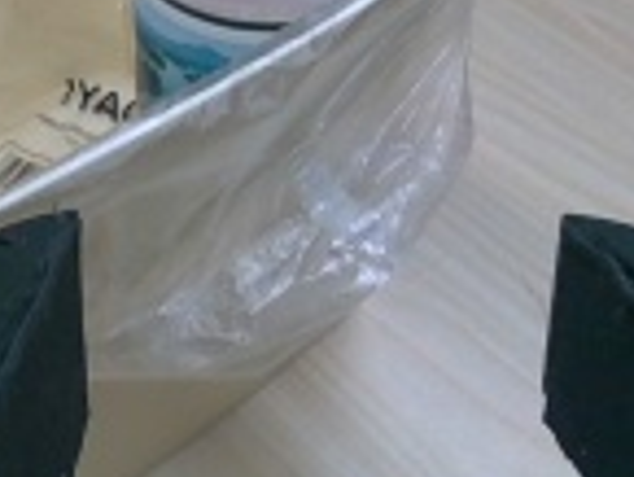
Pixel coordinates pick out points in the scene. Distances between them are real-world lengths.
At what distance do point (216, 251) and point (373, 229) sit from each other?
0.035 meters

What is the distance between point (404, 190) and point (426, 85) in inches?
0.90

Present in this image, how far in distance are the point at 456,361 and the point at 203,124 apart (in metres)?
0.161

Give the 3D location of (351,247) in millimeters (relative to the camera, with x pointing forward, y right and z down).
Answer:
(200, 7, 2)

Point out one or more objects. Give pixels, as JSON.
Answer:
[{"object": "clear liner", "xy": [338, 207]}]

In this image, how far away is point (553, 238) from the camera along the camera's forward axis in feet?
1.093

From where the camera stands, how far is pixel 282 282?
0.196 metres

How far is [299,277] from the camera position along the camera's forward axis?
0.646 feet

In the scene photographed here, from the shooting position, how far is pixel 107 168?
0.501ft

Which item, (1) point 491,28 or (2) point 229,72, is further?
(1) point 491,28

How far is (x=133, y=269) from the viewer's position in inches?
6.87

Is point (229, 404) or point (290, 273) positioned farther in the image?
point (229, 404)

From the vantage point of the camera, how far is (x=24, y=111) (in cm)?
33.9

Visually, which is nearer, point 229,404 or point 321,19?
point 321,19

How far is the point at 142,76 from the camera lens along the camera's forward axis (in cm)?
22.3

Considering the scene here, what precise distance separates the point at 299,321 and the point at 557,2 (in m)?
0.268

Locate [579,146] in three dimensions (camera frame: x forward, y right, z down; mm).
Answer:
(362, 96, -34)

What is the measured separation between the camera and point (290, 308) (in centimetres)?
19.6
